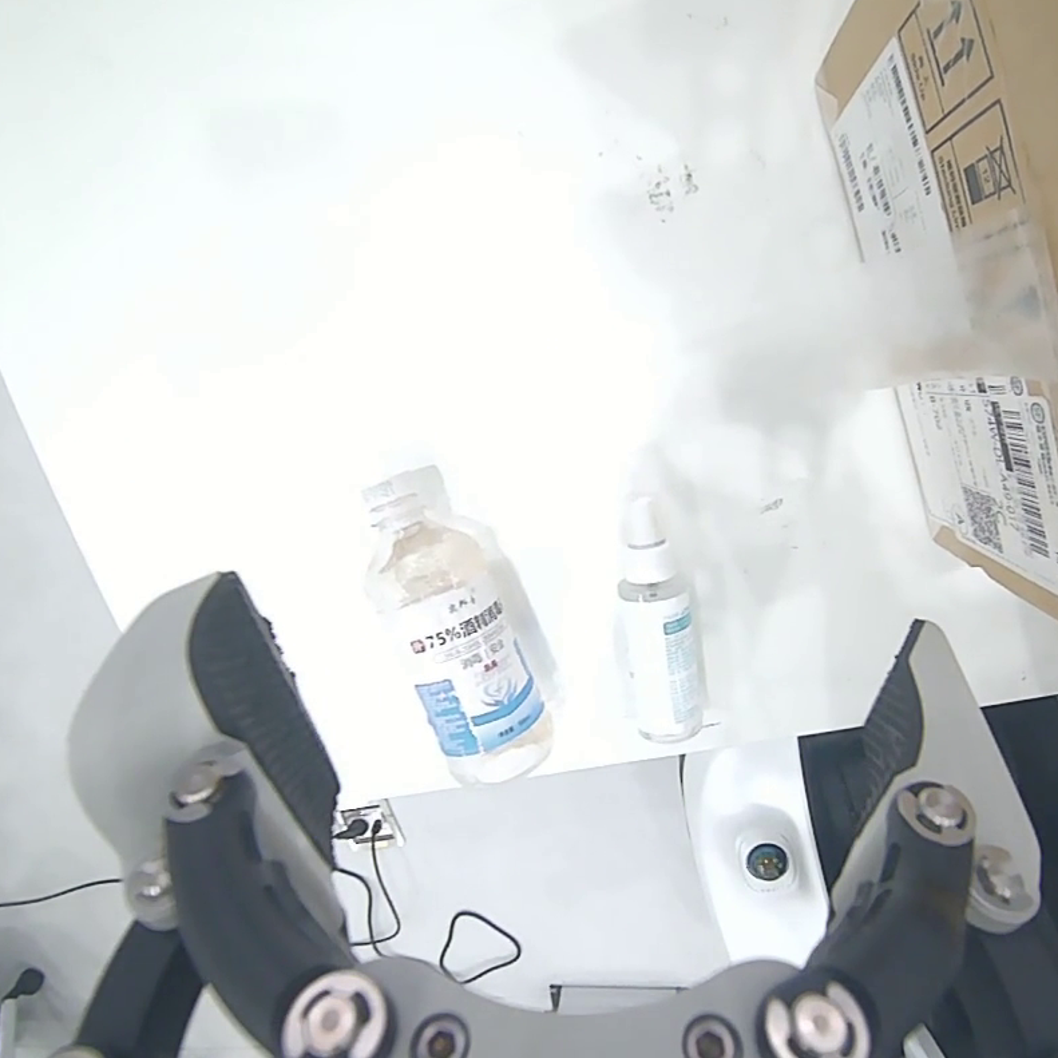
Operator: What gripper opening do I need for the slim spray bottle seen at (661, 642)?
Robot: Roughly 4.4 cm
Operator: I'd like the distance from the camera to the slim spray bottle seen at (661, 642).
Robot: Roughly 34.8 cm
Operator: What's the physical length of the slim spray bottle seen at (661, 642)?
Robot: Roughly 14.1 cm
